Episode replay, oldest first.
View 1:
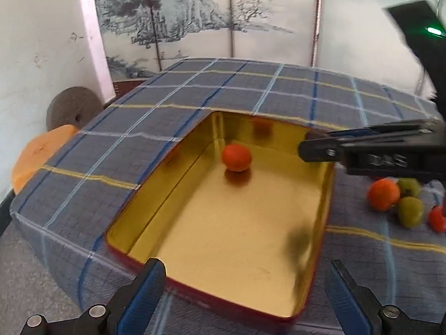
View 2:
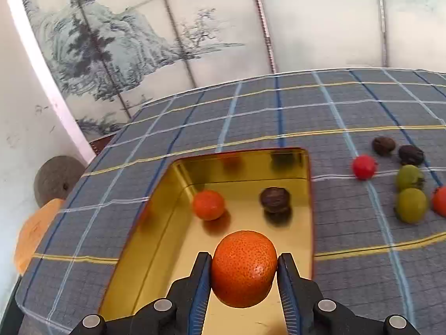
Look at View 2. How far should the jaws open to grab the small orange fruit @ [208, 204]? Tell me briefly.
Looks like 3.8cm.
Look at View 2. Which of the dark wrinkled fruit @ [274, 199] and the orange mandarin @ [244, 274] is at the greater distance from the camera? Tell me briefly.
The farther one is the dark wrinkled fruit.
